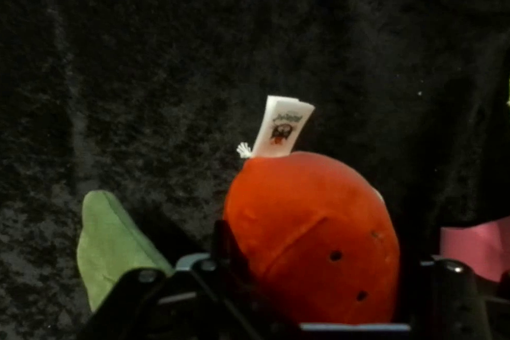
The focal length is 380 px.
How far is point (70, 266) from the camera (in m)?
0.224
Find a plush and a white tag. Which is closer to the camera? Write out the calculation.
Plush: pixel (307, 216), depth ≈ 12.8 cm
White tag: pixel (288, 112), depth ≈ 17.7 cm
Comparison: 12.8 < 17.7
Closer to the camera: plush
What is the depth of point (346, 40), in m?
0.183
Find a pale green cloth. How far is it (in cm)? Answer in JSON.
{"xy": [115, 231], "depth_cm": 18.1}
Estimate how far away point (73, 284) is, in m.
0.224
